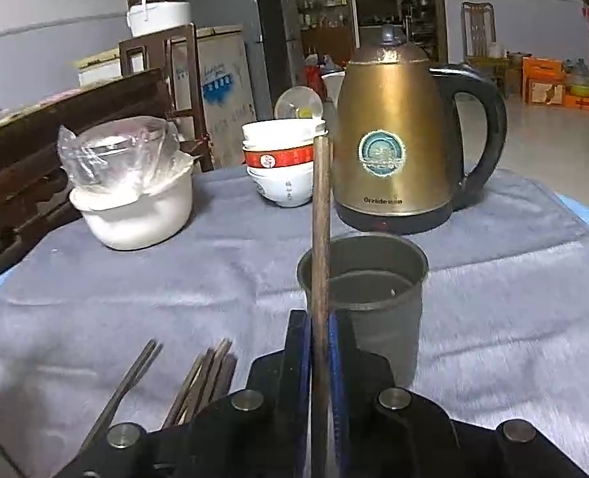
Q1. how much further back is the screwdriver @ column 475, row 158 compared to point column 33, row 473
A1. I can't find the screwdriver in this picture.

Q2. Give the depth of point column 387, row 337 relative to the camera.
A2. 23.0 cm.

Q3. Where in the image do you see the tabletop, and how far from the camera (in cm)?
A3. column 537, row 310, 31.2 cm

